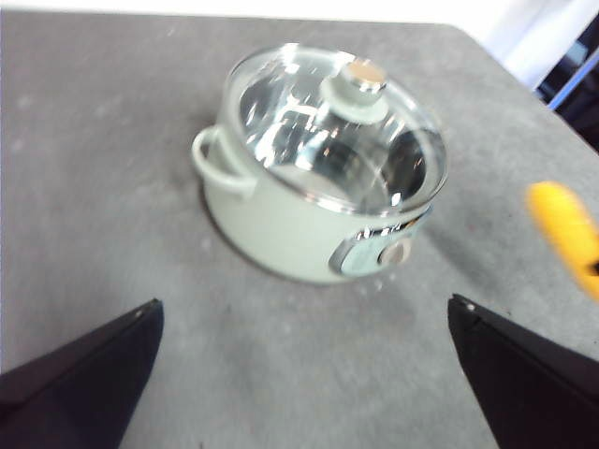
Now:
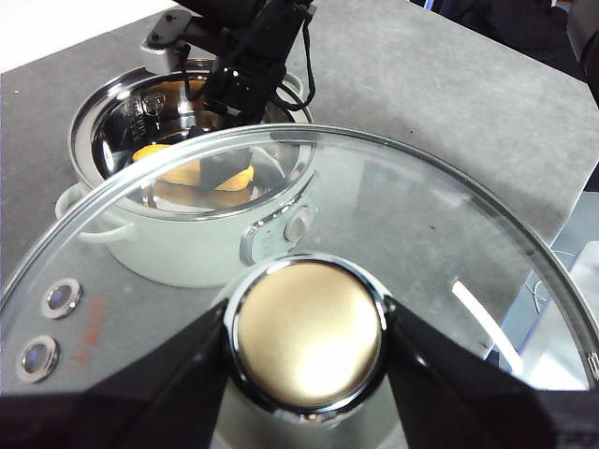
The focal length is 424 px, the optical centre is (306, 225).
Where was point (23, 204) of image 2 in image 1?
[142, 129]
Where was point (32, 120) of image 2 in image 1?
[174, 62]
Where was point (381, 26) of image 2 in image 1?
[507, 110]
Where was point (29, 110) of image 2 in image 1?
[175, 54]
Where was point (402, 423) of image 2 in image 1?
on the gripper
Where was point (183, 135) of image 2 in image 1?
[310, 128]
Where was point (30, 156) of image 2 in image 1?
[162, 92]
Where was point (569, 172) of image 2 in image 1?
out of view
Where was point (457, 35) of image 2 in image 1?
[576, 146]
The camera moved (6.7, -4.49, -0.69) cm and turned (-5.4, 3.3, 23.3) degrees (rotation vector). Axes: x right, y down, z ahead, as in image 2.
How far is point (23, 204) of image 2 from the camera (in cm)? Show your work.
Same point in image 1: (142, 129)
Lens distortion: small
Corrected for the turn = (142, 129) rotated by (5.4, -3.3, -23.3) degrees = (76, 166)
Disparity in x = 76 − 23 = 53 px
Pixels from centre = 76 − 306 = -230 px
Depth = (focal length × move right − pixels from centre × move ahead) / disparity = (424 × 6.7 − (-230) × (-0.69)) / 53 = (2840.8 − 158.7) / 53 = 2682.1 / 53 = 50.6 cm
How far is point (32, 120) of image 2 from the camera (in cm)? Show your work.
Same point in image 1: (174, 62)
Lens distortion: small
Corrected for the turn = (174, 62) rotated by (5.4, -3.3, -23.3) degrees = (76, 87)
Disparity in x = 76 − 32 = 44 px
Pixels from centre = 76 − 306 = -230 px
Depth = (focal length × move right − pixels from centre × move ahead) / disparity = (424 × 6.7 − (-230) × (-0.69)) / 44 = (2840.8 − 158.7) / 44 = 2682.1 / 44 = 61.0 cm
